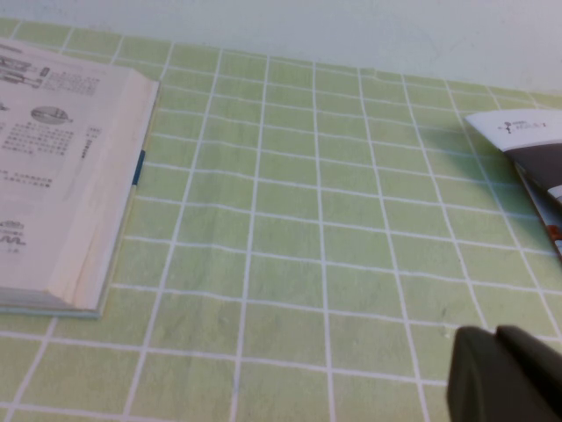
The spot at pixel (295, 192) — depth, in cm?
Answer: About 40.9 centimeters.
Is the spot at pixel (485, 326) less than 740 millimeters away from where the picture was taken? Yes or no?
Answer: Yes.
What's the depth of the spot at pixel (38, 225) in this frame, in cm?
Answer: About 31.8 centimeters.
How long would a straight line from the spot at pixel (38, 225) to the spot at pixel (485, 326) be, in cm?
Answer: About 28.3 centimeters.
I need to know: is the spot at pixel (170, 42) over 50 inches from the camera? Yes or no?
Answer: No.
